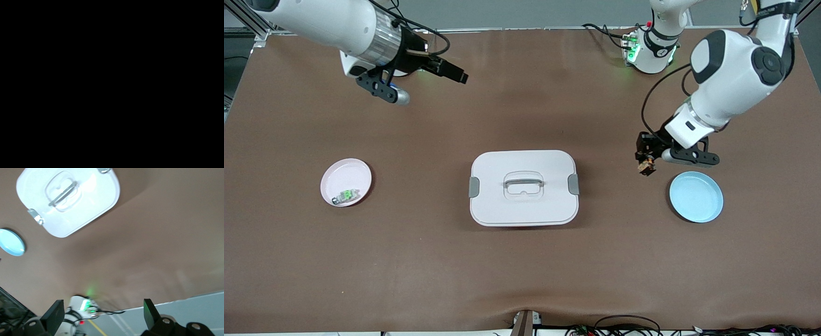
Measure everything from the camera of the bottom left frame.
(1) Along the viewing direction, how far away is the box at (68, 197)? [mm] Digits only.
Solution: 439
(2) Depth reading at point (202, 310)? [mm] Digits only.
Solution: 793
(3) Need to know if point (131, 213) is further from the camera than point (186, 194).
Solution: Yes.
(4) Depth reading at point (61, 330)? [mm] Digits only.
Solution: 752
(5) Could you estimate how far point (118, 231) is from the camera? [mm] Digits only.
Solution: 633
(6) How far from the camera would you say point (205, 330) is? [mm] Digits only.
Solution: 91
